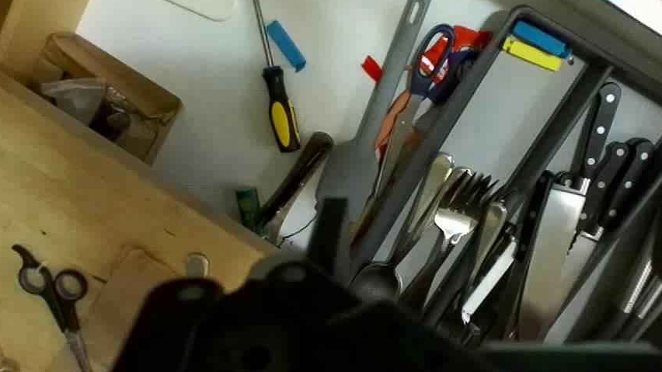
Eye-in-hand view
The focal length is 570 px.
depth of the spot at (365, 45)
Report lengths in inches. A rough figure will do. around 24 inches
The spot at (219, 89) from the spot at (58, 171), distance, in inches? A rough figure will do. around 8 inches
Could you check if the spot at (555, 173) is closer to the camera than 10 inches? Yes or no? no
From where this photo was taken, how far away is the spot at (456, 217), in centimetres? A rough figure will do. around 61 centimetres
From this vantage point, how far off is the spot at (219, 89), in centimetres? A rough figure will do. around 67 centimetres
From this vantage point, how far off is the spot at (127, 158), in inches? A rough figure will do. around 21 inches
